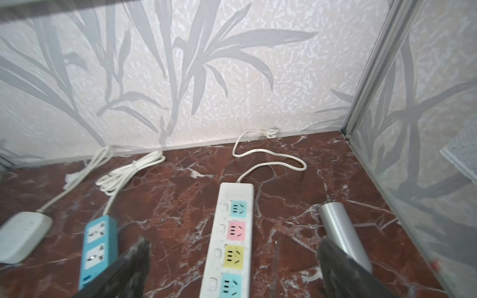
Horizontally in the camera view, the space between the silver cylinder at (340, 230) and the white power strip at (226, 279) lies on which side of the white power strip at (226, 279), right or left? right
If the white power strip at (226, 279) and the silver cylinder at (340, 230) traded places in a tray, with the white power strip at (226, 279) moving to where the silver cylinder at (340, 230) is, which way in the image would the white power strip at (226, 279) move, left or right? right
